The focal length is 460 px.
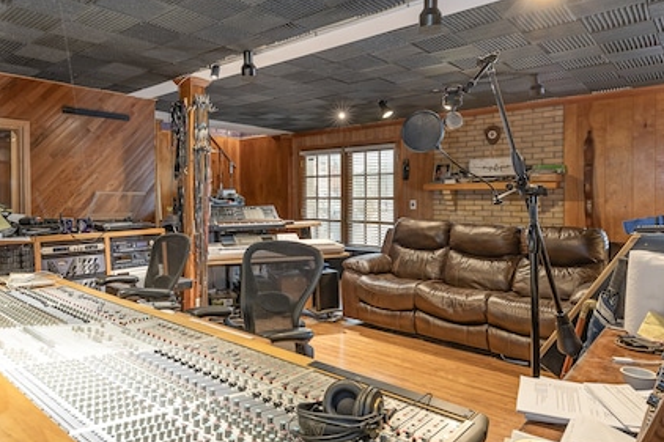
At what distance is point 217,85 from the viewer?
5.33 m

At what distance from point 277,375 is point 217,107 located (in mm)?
5992

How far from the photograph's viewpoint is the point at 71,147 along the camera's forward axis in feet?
15.9

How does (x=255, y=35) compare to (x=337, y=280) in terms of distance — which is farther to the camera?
(x=337, y=280)

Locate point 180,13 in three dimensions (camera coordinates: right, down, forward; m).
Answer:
(-1.16, -1.57, 3.30)

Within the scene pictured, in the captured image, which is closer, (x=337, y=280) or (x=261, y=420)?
(x=261, y=420)

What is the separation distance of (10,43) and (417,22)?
11.3 feet

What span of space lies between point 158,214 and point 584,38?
4835 millimetres

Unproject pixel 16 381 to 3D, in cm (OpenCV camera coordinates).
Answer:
(-69, 35, 94)

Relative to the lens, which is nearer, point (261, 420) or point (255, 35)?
point (261, 420)

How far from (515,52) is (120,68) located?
3860 millimetres

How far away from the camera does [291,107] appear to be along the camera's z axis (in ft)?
21.5

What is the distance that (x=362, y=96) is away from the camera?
6074 millimetres

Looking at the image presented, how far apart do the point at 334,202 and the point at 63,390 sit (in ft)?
25.0

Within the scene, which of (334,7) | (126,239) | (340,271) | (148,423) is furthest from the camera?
(340,271)

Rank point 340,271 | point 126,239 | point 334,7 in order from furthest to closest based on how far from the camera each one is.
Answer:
point 340,271 → point 126,239 → point 334,7

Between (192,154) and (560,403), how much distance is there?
4.42 metres

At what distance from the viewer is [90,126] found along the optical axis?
4.99 metres

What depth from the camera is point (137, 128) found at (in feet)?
17.9

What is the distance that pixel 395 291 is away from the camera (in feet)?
15.5

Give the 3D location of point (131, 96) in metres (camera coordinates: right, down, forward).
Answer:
(-2.50, -1.55, 5.37)

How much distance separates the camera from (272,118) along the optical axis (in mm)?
7371

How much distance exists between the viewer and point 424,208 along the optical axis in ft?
24.4
